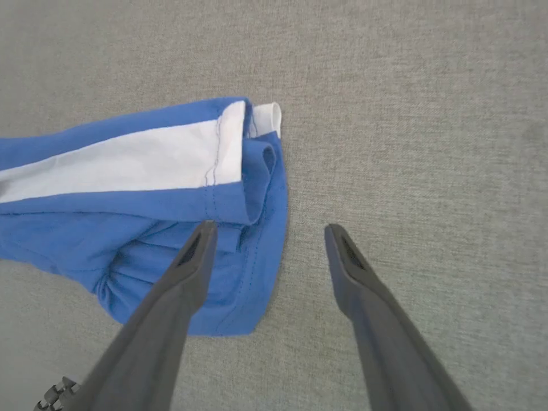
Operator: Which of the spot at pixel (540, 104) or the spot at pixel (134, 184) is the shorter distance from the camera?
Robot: the spot at pixel (540, 104)
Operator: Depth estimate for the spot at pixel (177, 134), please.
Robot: 15.3 cm
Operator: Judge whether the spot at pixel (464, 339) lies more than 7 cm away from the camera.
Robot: yes
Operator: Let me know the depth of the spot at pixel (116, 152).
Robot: 16.9 cm
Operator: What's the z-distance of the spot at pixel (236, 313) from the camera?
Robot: 14.7 cm
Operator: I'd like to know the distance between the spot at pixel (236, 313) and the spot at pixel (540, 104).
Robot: 17.1 cm
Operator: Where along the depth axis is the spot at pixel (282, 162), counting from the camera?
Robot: 15.1 cm
